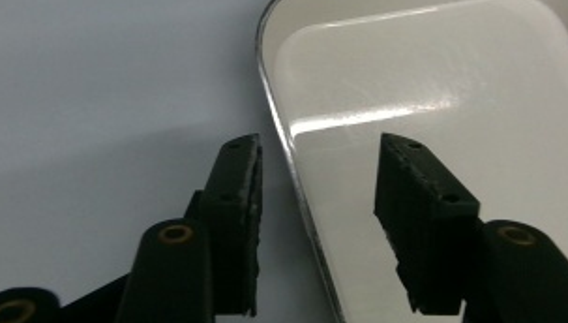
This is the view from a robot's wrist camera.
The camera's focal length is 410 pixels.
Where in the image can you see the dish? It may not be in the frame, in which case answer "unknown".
(467, 106)
